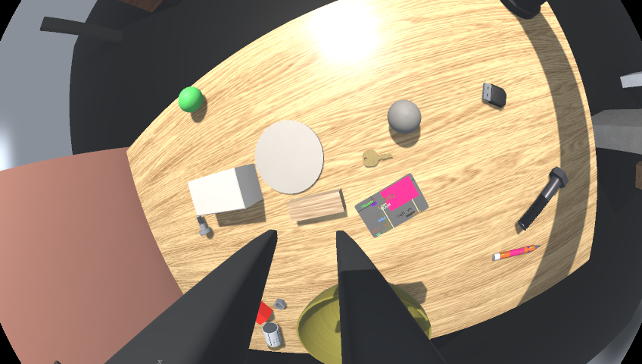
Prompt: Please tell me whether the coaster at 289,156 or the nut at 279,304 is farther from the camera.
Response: nut

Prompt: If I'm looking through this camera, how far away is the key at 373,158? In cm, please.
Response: 26.3

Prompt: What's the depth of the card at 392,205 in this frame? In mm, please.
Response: 272

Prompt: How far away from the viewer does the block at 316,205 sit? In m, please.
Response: 0.276

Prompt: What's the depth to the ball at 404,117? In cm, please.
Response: 21.2

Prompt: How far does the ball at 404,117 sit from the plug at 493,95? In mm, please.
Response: 140

